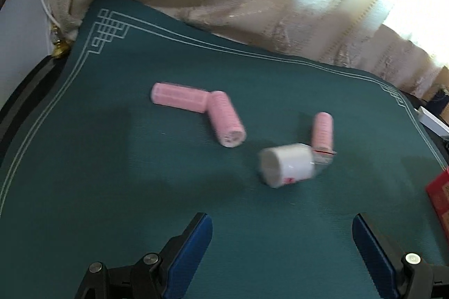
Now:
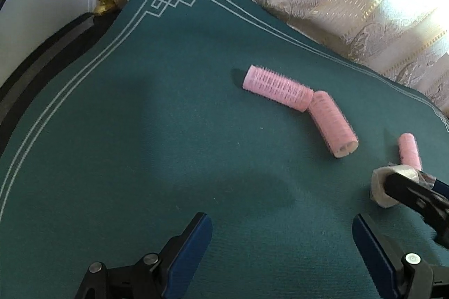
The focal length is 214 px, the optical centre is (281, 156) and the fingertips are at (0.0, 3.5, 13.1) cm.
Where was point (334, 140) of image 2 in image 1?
[221, 133]
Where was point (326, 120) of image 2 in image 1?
[215, 117]
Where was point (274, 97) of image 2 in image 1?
[176, 105]
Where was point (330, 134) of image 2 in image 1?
[218, 128]
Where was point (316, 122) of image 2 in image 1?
[211, 119]
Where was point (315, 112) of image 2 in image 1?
[211, 111]
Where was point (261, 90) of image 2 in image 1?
[166, 101]
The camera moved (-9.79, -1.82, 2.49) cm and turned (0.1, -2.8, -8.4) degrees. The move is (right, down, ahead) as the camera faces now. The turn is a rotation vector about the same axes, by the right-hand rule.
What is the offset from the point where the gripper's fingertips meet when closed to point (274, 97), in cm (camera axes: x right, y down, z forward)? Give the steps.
Match in image 1: (176, 105)
Lens distortion: too large to triangulate
Estimated depth ≈ 21.4 cm
Right of the camera ≈ -0.8 cm
Down from the camera ≈ -6.1 cm
From the fingertips = (right, down, depth) - fingertips = (-0.8, -6.1, 21.4) - (0.0, 3.5, 13.1) = (-0.8, -9.6, 8.3) cm
Would closing now pinch that exact spot? no
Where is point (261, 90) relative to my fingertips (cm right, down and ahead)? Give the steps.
Match in image 1: (166, 101)
Lens distortion: too large to triangulate
Estimated depth ≈ 21.0 cm
Right of the camera ≈ -2.0 cm
Down from the camera ≈ -6.8 cm
From the fingertips = (right, down, depth) - fingertips = (-2.0, -6.8, 21.0) - (0.0, 3.5, 13.1) = (-2.0, -10.3, 7.9) cm
Would closing now pinch that exact spot? no
